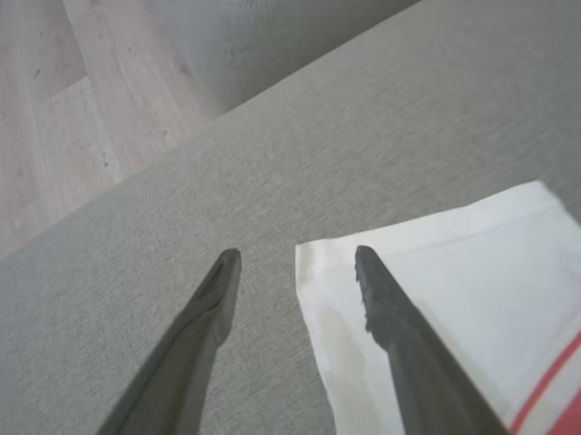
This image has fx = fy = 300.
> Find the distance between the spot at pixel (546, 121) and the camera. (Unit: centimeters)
Approximately 16.0 cm.
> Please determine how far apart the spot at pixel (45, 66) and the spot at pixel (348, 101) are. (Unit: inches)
Estimated: 44.3 in.
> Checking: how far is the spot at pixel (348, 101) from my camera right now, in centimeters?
Somewhere near 20.1 cm.
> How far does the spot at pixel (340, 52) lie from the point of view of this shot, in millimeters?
The spot at pixel (340, 52) sits about 233 mm away.
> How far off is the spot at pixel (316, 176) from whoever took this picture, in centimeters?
Somewhere near 18.1 cm.
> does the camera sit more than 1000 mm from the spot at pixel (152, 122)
No.
